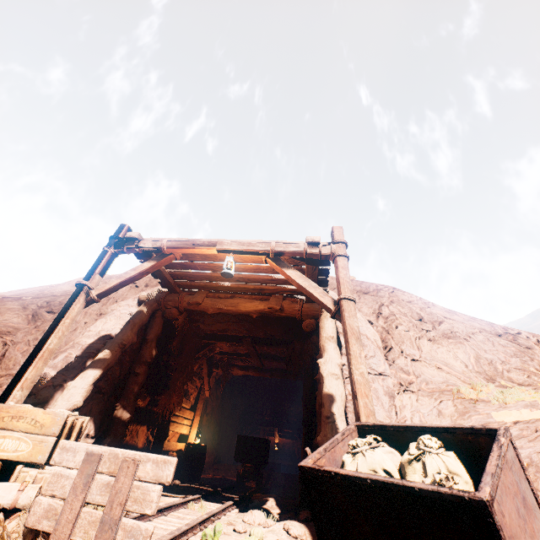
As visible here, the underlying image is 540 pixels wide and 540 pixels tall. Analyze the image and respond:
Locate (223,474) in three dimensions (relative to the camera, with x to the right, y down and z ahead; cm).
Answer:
(-206, 899, 1187)

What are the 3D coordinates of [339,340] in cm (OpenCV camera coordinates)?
(164, 166, 636)

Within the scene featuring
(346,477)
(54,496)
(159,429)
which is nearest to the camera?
(346,477)

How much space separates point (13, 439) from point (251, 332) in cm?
610

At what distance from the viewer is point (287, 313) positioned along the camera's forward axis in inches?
273

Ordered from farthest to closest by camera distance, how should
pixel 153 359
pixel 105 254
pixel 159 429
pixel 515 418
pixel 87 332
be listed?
pixel 159 429 → pixel 153 359 → pixel 87 332 → pixel 105 254 → pixel 515 418

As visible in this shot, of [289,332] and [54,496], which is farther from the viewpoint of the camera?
[289,332]

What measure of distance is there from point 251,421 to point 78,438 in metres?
15.7

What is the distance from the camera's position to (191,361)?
28.3 feet

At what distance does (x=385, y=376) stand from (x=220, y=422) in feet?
39.1

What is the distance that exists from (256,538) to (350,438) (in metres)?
1.81

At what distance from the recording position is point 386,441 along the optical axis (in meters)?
2.89

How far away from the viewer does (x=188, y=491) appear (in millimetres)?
6543

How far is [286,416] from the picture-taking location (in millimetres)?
18234

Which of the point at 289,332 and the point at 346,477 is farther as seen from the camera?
the point at 289,332

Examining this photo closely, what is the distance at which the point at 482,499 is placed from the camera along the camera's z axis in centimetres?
153

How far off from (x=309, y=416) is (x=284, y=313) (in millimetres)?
3062

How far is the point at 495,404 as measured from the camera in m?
4.22

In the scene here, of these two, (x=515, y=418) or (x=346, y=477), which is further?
(x=515, y=418)

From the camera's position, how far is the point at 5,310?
7141 mm

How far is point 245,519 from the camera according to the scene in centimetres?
427

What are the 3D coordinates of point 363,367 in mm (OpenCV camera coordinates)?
(1313, 1373, 3803)

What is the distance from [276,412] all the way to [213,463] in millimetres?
6648
